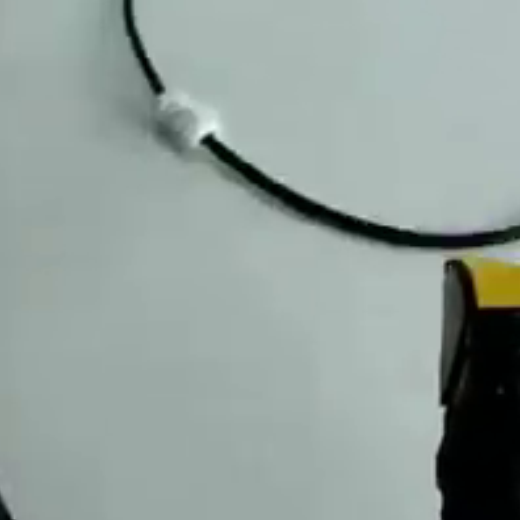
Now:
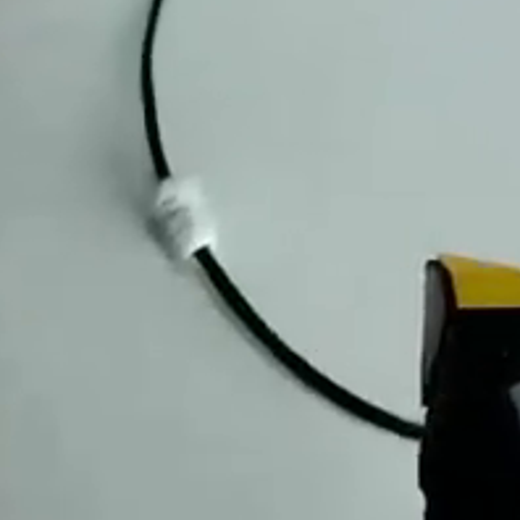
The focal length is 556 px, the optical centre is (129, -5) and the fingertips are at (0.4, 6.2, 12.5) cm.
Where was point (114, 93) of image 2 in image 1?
[104, 47]
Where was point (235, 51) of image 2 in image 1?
[204, 5]
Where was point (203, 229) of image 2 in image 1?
[206, 122]
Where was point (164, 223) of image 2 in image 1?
[170, 124]
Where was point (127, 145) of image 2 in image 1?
[128, 87]
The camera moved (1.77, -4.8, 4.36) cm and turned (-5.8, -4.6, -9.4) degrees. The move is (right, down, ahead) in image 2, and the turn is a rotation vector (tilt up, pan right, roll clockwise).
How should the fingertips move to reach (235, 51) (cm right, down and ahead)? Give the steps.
In image 1: (204, 5)
Lens distortion: small
Without the rotation = (204, 5) rotated by (5.8, 4.6, 9.4) degrees = (252, -35)
Parallax in y = -35 - 51 = -86 px
Pixels from centre = -35 - (-5) = -30 px
Depth = (focal length * move down - pixels from centre * move ahead) / parallax = (556 * (-4.8) - (-30) * 4.36) / (-86) = (-2668.8 - (-130.8)) / (-86) = -2538 / (-86) = 29.5 cm
Right of the camera = (x - centre x) * depth / focal length = (235 - 129) * 29.5 / 556 = 5.6 cm
Down from the camera = (y - centre y) * depth / focal length = (51 - (-5)) * 29.5 / 556 = 3.0 cm
From the fingertips = (right, down, depth) - fingertips = (5.6, 3.0, 29.5) - (0.4, 6.2, 12.5) = (5.2, -3.2, 17.0) cm
If I closed now, would that point be between the fingertips? no
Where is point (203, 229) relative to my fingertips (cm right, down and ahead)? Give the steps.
In image 1: (206, 122)
Lens distortion: too large to triangulate
Depth by eye: about 20.8 cm
Right of the camera: about 3.0 cm
Down from the camera: about 9.4 cm
From the fingertips = (right, down, depth) - fingertips = (3.0, 9.4, 20.8) - (0.4, 6.2, 12.5) = (2.6, 3.2, 8.3) cm
If I closed now, would that point be between the fingertips? no
